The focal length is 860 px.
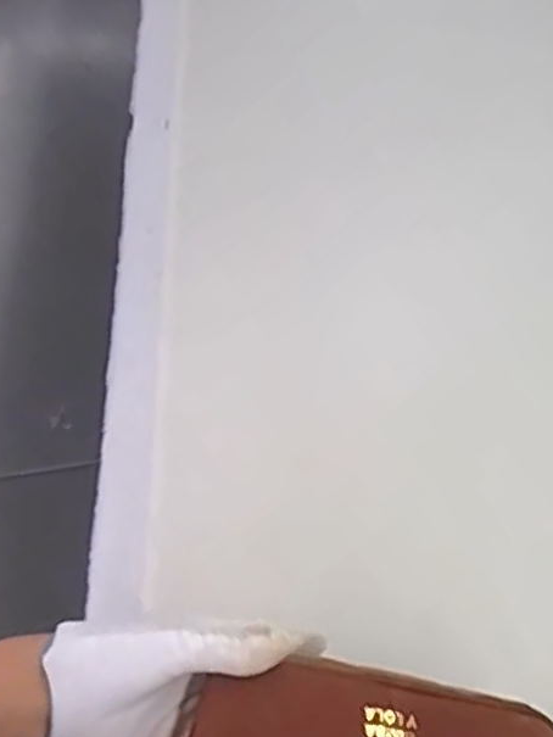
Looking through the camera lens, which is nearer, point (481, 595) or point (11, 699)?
point (11, 699)

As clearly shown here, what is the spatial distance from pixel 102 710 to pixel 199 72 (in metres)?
0.606

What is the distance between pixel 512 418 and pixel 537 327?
8.2 cm

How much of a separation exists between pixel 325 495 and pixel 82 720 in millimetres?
346

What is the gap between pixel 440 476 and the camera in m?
0.740

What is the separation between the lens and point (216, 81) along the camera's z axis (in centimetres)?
81.6

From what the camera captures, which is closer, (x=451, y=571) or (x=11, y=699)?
(x=11, y=699)

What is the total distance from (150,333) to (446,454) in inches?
10.89

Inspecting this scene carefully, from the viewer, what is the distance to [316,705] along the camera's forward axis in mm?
417

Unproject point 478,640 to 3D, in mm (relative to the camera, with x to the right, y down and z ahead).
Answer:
(172, 232, 711)

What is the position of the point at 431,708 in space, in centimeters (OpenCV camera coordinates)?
(8.0, 17.4, 42.7)

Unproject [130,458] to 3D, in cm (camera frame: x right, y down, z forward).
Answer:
(-10.5, 6.7, 62.3)

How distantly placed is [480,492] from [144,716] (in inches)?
15.46

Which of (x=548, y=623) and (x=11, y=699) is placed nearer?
(x=11, y=699)

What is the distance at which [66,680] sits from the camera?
0.415 metres

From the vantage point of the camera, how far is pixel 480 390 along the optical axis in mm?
743

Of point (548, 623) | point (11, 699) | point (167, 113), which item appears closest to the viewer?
point (11, 699)

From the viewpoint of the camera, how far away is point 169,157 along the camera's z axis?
0.785m

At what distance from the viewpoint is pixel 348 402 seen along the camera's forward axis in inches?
29.23

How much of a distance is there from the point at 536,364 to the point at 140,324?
33.9 centimetres

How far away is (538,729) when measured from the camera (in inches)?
16.82

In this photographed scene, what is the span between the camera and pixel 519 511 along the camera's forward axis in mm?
732

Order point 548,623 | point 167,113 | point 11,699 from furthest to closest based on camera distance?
point 167,113 > point 548,623 > point 11,699
